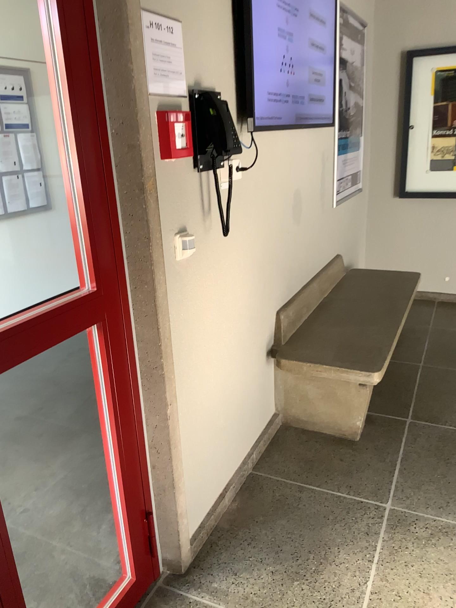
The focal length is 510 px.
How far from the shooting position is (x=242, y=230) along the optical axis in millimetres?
2123

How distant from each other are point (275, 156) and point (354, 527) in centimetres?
165

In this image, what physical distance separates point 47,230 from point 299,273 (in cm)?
282

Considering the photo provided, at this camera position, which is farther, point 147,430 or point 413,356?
point 413,356

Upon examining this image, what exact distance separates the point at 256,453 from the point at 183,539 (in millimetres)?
717

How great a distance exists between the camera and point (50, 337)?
1230 mm

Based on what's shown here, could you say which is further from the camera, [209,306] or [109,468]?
[209,306]

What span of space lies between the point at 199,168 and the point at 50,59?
23.1 inches

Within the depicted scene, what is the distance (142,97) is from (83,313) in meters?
0.59

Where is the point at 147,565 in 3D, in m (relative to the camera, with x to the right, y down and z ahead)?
(-0.28, 0.89, 1.72)

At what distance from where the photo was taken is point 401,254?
4.43 meters

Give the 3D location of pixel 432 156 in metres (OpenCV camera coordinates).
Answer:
(1.64, -1.17, 4.09)

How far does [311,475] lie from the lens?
7.54 ft

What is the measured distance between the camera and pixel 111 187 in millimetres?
1390

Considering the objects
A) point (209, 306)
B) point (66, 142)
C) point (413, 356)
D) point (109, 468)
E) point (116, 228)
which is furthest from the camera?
point (413, 356)

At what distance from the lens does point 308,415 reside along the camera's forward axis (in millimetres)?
2619

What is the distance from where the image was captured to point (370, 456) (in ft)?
7.91

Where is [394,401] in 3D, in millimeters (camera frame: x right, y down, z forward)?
(924, 554, 2838)

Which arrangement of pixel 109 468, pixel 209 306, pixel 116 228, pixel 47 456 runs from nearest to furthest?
pixel 116 228, pixel 109 468, pixel 209 306, pixel 47 456

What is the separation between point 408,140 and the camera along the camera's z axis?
411cm

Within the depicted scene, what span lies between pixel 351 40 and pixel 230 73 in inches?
85.4

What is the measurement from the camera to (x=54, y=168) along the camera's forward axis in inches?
183

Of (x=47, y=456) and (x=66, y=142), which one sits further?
(x=47, y=456)
